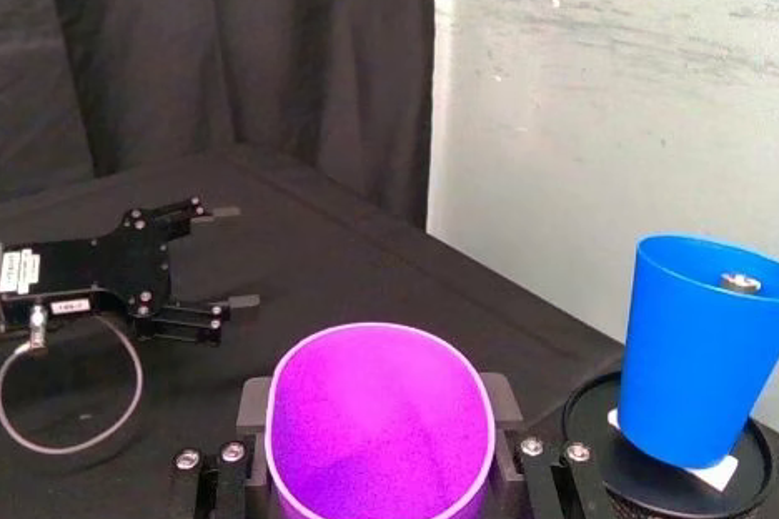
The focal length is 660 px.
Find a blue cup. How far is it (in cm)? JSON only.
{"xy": [706, 341], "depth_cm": 24.2}
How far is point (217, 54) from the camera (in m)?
0.858
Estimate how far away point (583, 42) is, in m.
0.786
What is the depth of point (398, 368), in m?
0.164
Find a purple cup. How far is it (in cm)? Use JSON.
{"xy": [382, 420], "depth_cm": 16.8}
